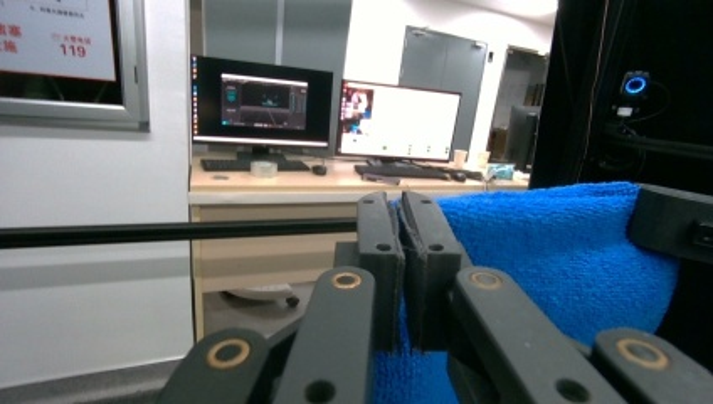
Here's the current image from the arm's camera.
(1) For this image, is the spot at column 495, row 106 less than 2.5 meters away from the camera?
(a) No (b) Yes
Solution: a
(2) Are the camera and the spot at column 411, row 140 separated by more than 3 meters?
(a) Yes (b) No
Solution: b
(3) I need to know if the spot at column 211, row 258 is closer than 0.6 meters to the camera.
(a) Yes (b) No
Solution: b
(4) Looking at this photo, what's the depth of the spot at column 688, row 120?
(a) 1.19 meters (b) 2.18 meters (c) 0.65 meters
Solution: a
